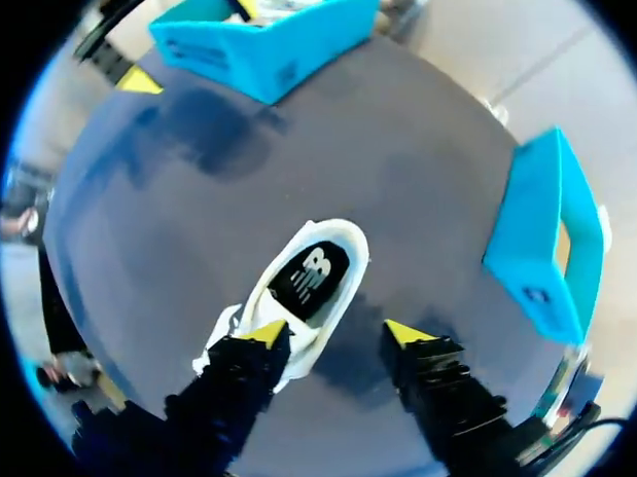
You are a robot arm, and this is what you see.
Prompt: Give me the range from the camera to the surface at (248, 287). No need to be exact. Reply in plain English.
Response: Estimated at 26 centimeters.

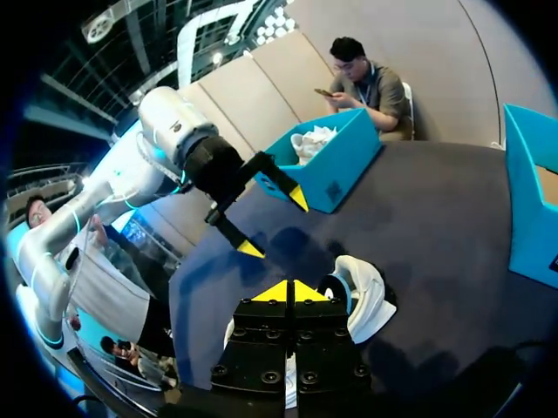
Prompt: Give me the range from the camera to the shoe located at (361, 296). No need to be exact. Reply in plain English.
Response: Estimated at 17 centimeters.

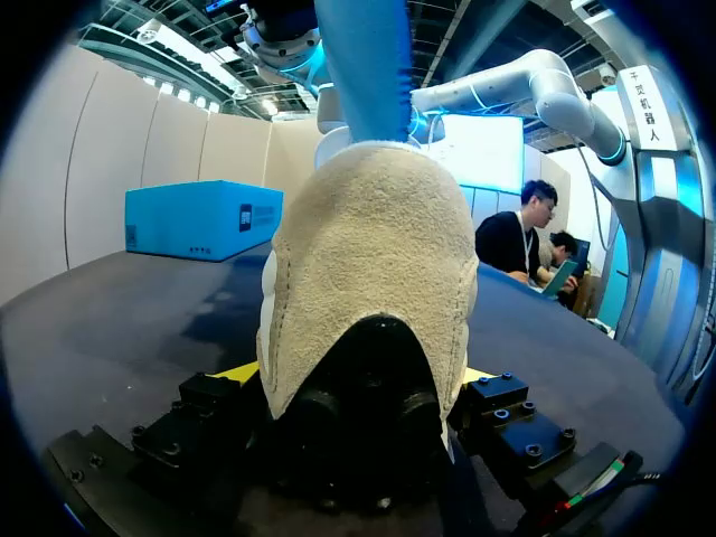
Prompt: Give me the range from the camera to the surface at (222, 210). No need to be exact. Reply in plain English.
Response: Estimated at 35 centimeters.

